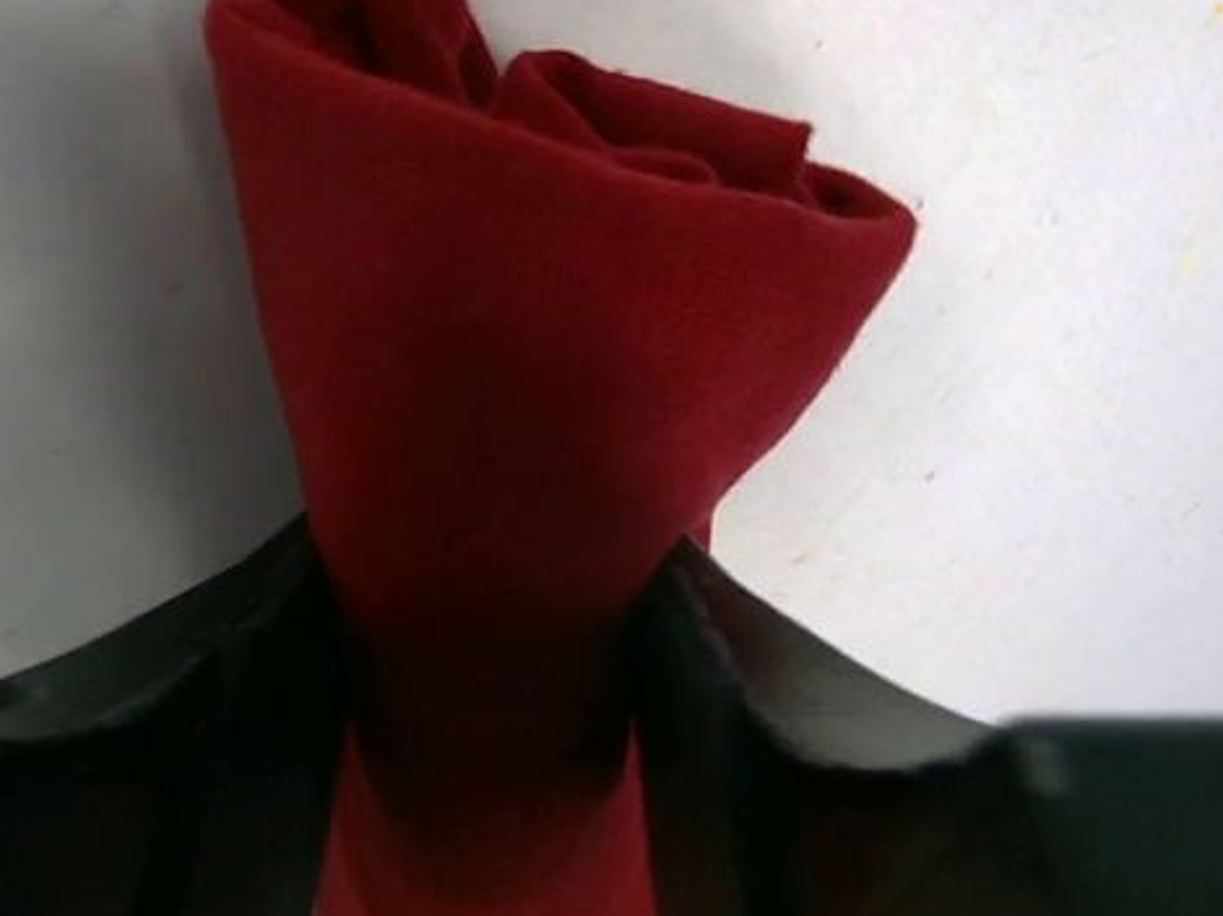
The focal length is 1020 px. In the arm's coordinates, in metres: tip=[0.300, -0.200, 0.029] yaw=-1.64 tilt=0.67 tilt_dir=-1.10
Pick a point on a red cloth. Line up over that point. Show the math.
Red cloth: at (558, 284)
Going straight down, the gripper lands at: (494, 515)
Error right in the image ≈ -0.006 m (measured in the arm's xy plane; from this camera angle, the point appears right of the landing spot)
Error up in the image ≈ 0.049 m
Image right, in the arm's axes = (cos(yaw), sin(yaw)) = (cos(-1.64), sin(-1.64)) = (-0.069, -0.998)
Image up, in the arm's axes = (-sin(yaw), cos(yaw)) = (0.998, -0.069)
Move = error right × image right + error up × image up = -0.006 × (-0.069, -0.998) + 0.049 × (0.998, -0.069) = (0.049, 0.003) m
Goal = tip + move = (0.300, -0.200) + (0.049, 0.003) = (0.349, -0.197) m
Distance to move = √(0.049² + 0.003²) = 0.049 m
Lined up before the move (within 0.02 m)? 0.049 ≥ 0.02, so no
